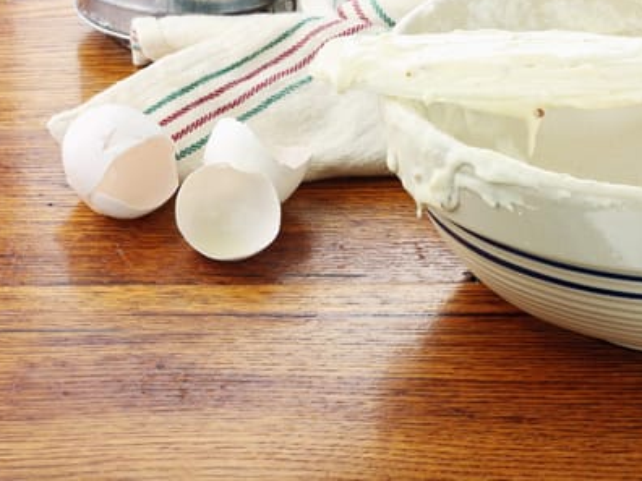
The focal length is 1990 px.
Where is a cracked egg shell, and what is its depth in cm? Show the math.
Location: (119, 161)
Endpoints: (73, 122), (166, 201)
Size in the image = sqrt((166 - 73)^2 + (201 - 122)^2) = 122 px
Actual size ≈ 4.8 cm
Distance from the camera = focal length * actual size / size in the image = 1990 * 4.8 / 122 = 78.3 cm
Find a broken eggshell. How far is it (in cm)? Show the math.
Location: (237, 193)
Endpoints: (201, 253), (265, 146)
Size in the image = sqrt((265 - 201)^2 + (253 - 146)^2) = 125 px
Actual size ≈ 4.8 cm
Distance from the camera = focal length * actual size / size in the image = 1990 * 4.8 / 125 = 76.4 cm
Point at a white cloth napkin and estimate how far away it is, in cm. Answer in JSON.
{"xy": [261, 76], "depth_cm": 86.4}
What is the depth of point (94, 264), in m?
0.761
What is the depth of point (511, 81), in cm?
68.6
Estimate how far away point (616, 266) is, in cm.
64.1
